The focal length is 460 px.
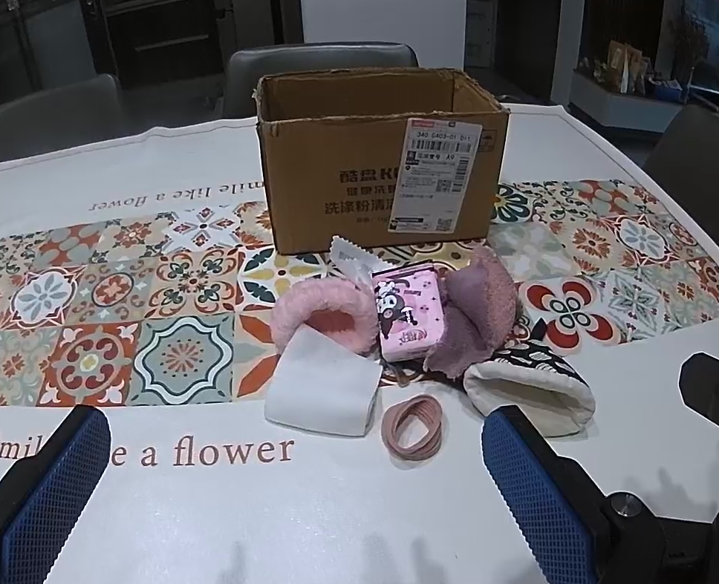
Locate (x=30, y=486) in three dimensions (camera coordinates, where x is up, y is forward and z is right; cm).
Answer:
(-3.8, 6.4, -6.1)

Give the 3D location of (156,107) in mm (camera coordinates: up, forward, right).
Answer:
(1259, 2698, -1349)

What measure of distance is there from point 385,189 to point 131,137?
0.555 metres

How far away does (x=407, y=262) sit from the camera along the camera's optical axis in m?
0.461

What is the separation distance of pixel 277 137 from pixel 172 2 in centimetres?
322.1

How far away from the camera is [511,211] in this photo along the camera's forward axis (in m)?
0.534

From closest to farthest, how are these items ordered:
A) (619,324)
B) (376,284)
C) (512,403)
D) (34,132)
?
(512,403) < (376,284) < (619,324) < (34,132)

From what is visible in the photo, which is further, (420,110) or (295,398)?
(420,110)

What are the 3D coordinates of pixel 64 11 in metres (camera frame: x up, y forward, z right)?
(1.043, 1.180, -1.042)

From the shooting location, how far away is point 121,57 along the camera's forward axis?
2.780m

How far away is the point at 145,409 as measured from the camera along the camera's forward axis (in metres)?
0.326

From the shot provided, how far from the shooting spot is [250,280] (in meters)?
0.438

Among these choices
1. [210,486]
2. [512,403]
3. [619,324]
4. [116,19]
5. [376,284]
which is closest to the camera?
[210,486]

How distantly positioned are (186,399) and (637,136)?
9.107 feet

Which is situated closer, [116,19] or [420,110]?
[420,110]

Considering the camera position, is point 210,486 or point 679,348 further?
point 679,348

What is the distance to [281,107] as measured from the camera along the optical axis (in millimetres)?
487

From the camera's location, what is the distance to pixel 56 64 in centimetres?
131.0

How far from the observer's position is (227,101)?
0.763 meters

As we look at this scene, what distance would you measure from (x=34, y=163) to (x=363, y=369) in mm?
747

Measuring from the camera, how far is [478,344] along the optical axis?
328 mm

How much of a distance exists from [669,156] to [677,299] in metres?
0.365

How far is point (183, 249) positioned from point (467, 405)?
335mm
